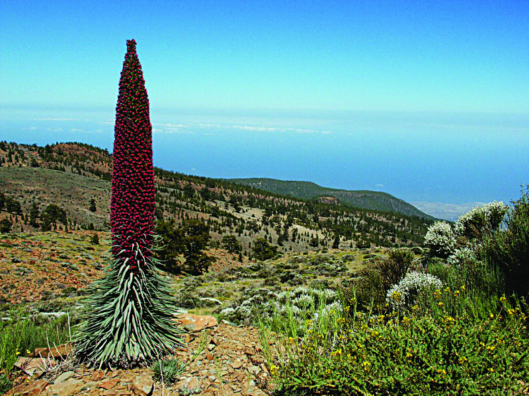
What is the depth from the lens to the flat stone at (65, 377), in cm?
380.1
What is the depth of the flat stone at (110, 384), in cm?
364.4
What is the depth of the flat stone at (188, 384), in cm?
375.8
